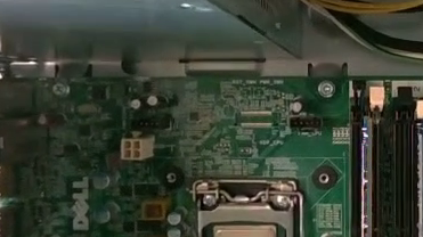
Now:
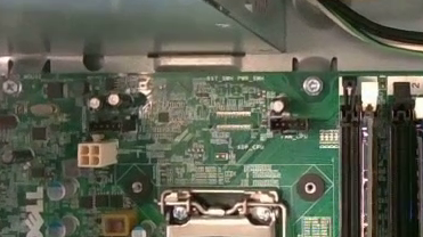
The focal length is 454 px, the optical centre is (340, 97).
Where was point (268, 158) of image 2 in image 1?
[287, 152]
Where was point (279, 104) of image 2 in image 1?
[298, 105]
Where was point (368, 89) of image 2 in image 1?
[376, 92]
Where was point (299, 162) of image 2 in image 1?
[314, 155]
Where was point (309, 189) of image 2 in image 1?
[323, 179]
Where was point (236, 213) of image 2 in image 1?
[259, 200]
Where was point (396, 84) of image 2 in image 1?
[400, 89]
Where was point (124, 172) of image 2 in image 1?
[160, 164]
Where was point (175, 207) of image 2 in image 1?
[204, 195]
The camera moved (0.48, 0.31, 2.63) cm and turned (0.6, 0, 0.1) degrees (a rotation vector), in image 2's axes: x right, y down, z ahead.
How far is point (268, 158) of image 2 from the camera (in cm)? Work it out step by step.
In image 1: (287, 152)
Lens distortion: small
Corrected for the turn = (287, 152) rotated by (-0.6, 0, -0.1) degrees = (287, 157)
Disparity in x = 287 - 268 = 19 px
Pixels from centre = 287 - 340 = -53 px
Depth = (focal length * move right - pixels from centre * move ahead) / disparity = (454 * 0.48 - (-53) * 2.63) / 19 = (217.92 - (-139.39)) / 19 = 357.31 / 19 = 18.8 cm
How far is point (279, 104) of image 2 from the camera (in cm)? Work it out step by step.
In image 1: (298, 105)
Lens distortion: small
Corrected for the turn = (298, 105) rotated by (-0.6, 0, -0.1) degrees = (298, 110)
Disparity in x = 298 - 279 = 19 px
Pixels from centre = 298 - 340 = -42 px
Depth = (focal length * move right - pixels from centre * move ahead) / disparity = (454 * 0.48 - (-42) * 2.63) / 19 = (217.92 - (-110.46)) / 19 = 328.38 / 19 = 17.3 cm
